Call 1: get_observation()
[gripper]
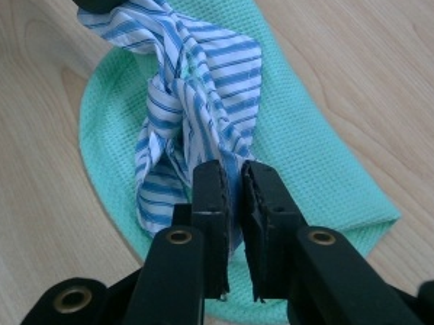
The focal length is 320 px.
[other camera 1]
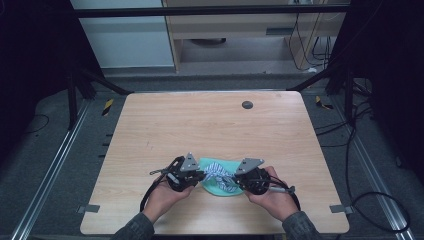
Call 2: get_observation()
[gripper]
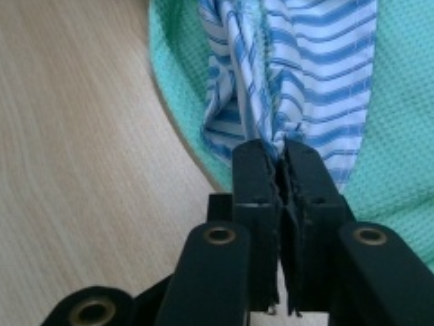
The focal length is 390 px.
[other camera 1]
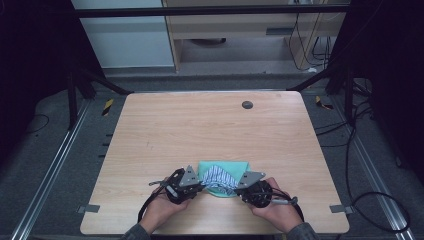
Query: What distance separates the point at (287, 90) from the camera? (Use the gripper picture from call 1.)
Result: 6.8 in, roughly.
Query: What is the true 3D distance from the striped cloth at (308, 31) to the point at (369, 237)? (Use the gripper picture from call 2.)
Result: Estimated: 3.4 in.
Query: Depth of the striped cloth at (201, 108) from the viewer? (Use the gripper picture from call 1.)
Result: Close to 3.8 in.
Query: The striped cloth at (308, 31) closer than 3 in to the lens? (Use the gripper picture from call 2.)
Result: No.
